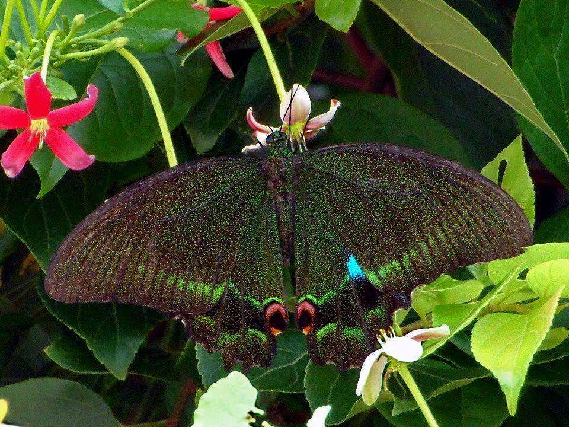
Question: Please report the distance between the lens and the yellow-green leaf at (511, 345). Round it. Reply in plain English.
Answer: From where the picture was taken, the yellow-green leaf at (511, 345) is about 25 cm away.

